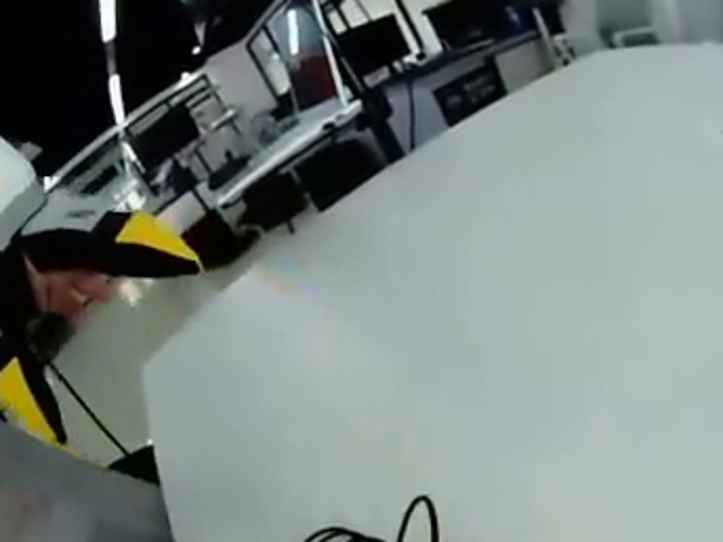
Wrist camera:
the spot at (581, 332)/the spot at (448, 314) farther from lens ... the spot at (448, 314)
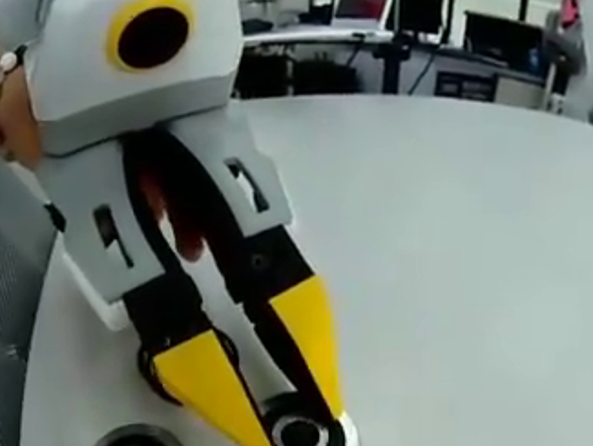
the spot at (405, 189)/the spot at (586, 183) farther from lens ... the spot at (586, 183)
